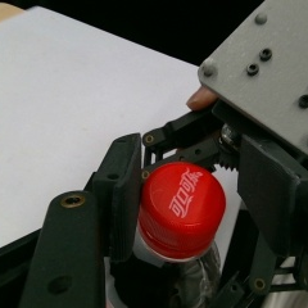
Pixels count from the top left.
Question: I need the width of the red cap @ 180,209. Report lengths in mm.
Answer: 29 mm

